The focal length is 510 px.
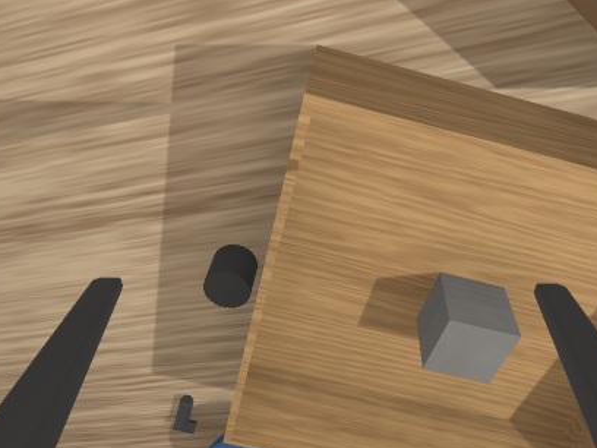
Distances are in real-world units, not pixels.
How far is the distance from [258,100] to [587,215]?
173mm

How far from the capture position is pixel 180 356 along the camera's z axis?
34.6 cm

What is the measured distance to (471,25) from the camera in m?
0.212

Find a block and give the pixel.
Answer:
(466, 328)

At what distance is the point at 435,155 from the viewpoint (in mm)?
242

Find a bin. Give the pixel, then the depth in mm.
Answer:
(470, 226), 262 mm

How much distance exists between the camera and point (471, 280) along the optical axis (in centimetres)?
28.0

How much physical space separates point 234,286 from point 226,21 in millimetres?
130

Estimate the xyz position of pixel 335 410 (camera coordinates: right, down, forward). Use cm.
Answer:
(2.4, 12.0, 32.2)

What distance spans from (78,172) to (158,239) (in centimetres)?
5.5

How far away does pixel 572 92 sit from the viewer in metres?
0.222

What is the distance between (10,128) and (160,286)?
11.7cm

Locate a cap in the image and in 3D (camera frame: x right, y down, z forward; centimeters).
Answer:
(230,275), at (-3.6, 2.8, 26.8)

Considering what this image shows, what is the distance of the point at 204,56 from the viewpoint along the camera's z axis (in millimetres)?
230

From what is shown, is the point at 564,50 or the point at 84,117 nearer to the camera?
the point at 564,50

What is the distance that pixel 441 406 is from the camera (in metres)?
0.343

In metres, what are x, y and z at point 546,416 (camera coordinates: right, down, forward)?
(0.170, 0.132, 0.340)

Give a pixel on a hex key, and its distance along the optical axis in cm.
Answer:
(185, 416), 37.0 cm

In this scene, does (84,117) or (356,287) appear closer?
(84,117)

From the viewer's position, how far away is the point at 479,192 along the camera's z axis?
9.86 inches

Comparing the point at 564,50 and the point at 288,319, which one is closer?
the point at 564,50
